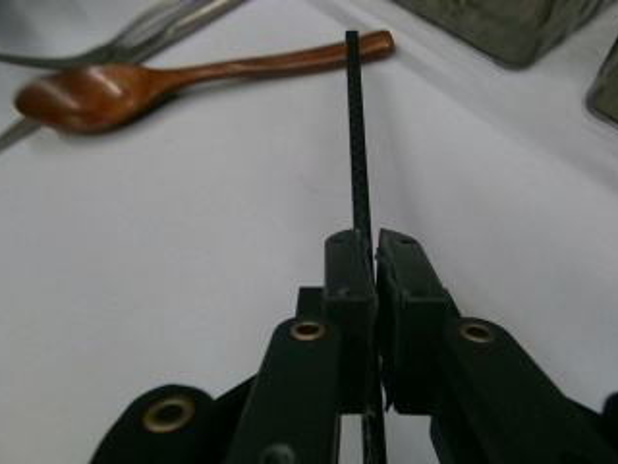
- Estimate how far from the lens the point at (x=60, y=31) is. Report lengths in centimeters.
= 26.4
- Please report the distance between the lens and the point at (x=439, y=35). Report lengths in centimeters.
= 21.1
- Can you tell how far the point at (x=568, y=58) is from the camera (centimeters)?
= 19.0
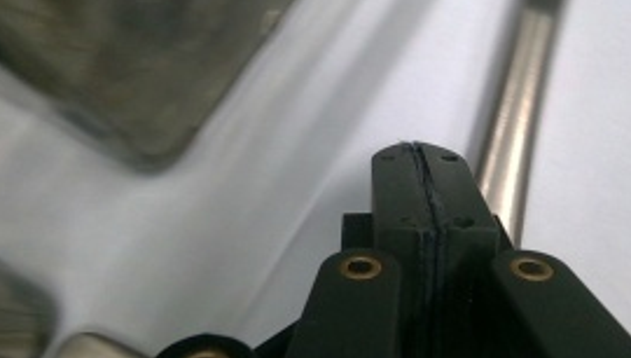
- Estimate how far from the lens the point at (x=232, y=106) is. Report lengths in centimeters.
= 12.5
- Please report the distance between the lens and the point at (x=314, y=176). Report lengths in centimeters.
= 11.8
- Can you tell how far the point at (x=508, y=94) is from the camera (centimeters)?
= 12.0
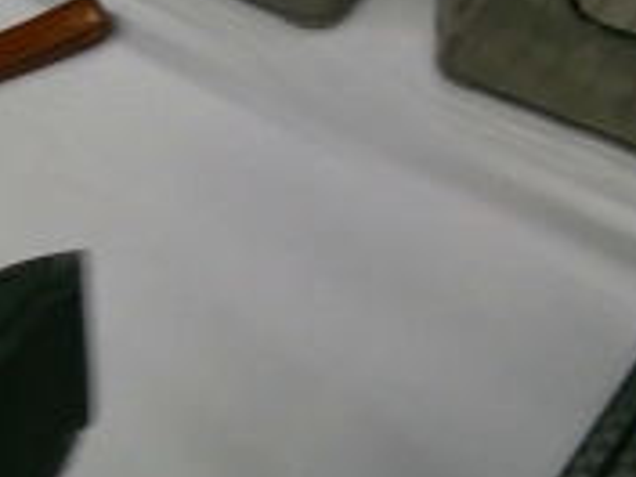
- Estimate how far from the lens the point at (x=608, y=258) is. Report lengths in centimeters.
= 16.1
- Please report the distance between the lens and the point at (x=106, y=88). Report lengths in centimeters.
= 20.7
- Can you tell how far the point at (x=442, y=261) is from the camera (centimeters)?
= 16.5
